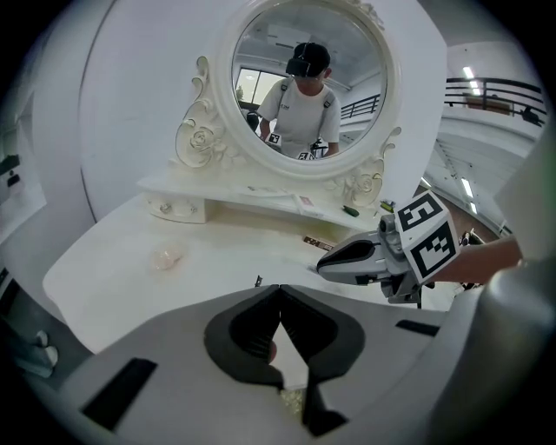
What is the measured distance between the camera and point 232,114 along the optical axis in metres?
0.26

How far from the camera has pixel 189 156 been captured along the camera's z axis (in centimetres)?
30.1

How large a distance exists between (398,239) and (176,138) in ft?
1.70

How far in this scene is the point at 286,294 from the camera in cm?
9.3

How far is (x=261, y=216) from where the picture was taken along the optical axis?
40.4cm

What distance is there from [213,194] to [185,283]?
17.7cm

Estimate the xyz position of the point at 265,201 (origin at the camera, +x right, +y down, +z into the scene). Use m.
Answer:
(-0.028, -0.045, 0.284)

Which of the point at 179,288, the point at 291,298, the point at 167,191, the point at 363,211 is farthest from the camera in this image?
the point at 363,211

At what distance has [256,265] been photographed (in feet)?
0.80

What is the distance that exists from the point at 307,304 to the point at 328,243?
0.29 meters

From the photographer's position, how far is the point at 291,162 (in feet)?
1.09

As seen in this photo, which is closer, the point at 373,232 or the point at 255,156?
the point at 373,232

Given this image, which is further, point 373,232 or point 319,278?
point 319,278

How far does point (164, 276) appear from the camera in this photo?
16.4 cm

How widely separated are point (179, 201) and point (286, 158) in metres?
0.28

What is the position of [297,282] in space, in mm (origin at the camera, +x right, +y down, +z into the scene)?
(37, 115, 235)

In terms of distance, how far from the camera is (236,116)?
26.2cm
